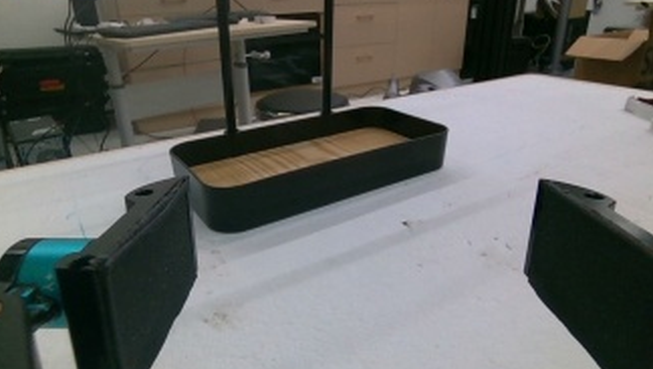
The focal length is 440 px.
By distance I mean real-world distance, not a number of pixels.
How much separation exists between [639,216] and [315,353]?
0.231 metres

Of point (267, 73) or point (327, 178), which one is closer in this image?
point (327, 178)

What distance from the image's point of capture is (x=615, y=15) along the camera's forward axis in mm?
3107

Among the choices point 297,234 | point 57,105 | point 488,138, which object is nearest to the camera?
point 297,234

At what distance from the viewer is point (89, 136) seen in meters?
2.497

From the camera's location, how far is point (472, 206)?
293mm

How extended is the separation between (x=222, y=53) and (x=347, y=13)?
2.402 m

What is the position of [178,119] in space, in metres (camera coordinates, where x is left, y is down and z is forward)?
(0.840, -0.366, 2.464)

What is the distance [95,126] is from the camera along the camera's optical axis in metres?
2.473

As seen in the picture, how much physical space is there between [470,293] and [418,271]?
0.028 meters

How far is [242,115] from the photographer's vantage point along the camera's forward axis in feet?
6.080

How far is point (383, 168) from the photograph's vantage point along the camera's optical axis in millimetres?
316

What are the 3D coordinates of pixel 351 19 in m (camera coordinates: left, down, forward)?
(-0.148, -0.974, 2.573)

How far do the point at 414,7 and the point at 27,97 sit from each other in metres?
2.323

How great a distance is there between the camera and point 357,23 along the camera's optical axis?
102.56 inches

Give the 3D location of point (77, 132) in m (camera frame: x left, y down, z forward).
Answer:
(1.435, -0.302, 2.485)

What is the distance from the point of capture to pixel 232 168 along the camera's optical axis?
1.092ft

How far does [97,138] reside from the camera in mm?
2482

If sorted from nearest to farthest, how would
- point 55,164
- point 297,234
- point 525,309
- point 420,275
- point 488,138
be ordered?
point 525,309 → point 420,275 → point 297,234 → point 55,164 → point 488,138

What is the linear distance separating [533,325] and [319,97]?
1371 millimetres

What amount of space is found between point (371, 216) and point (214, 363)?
0.463 feet

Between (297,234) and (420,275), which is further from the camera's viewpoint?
(297,234)
